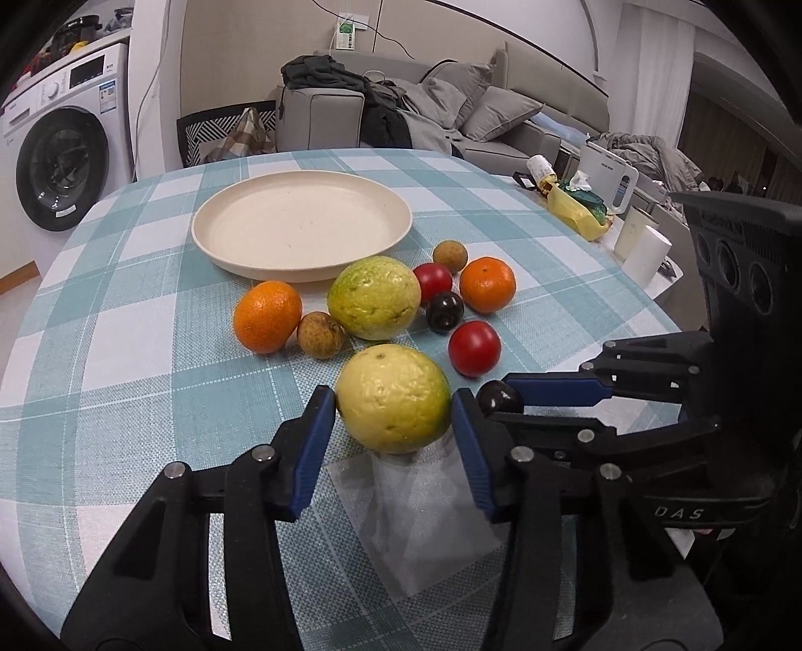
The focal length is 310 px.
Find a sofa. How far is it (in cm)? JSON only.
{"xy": [321, 118], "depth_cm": 82.0}
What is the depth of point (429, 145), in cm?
103.4
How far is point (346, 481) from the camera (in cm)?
12.4
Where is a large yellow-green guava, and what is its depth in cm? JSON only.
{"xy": [392, 397], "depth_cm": 11.0}
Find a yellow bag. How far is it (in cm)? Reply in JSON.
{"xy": [577, 211], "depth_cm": 58.1}
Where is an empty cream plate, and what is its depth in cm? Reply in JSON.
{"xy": [301, 231], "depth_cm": 26.4}
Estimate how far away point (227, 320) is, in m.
0.182
